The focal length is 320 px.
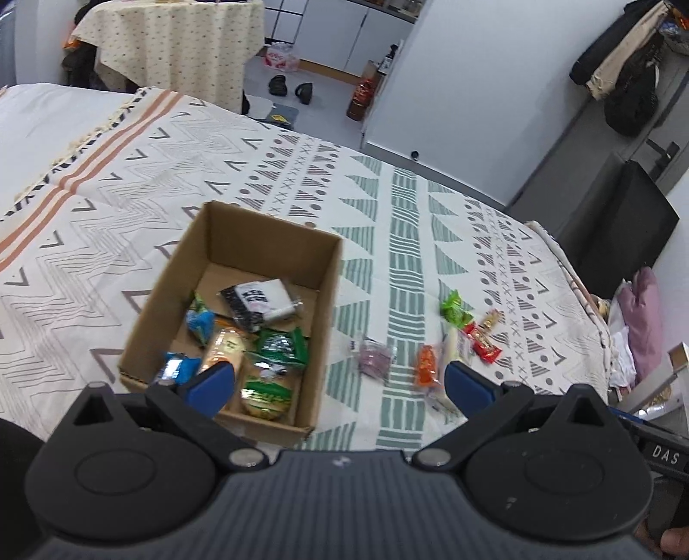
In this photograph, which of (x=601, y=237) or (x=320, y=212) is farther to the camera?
(x=601, y=237)

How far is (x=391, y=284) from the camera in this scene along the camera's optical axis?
1.513 feet

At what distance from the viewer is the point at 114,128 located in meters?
0.490

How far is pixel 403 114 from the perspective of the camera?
1.437 m

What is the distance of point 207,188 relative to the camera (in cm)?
46.9

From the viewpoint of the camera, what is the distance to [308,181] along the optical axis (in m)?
0.557

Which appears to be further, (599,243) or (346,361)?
(599,243)

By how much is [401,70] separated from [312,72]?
4.506ft

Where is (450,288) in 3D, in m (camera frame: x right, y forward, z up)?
(0.177, 0.497, -0.003)

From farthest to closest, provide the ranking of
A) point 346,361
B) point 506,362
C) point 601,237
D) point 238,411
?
point 601,237 → point 506,362 → point 346,361 → point 238,411

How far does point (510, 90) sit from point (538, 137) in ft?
1.023

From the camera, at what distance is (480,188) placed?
166.2 cm

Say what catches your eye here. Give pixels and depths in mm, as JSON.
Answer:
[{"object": "green packet", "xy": [282, 345], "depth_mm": 306}, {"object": "white-and-black rice cake pack", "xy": [259, 297], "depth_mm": 324}, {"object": "open cardboard box", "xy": [332, 276], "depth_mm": 312}]

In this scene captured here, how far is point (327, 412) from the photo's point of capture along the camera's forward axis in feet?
1.039

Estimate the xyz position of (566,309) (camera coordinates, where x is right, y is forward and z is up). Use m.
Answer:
(0.481, 0.558, -0.049)

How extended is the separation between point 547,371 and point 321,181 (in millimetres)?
530

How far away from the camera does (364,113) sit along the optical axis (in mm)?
1790

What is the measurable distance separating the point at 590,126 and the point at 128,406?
5.938ft
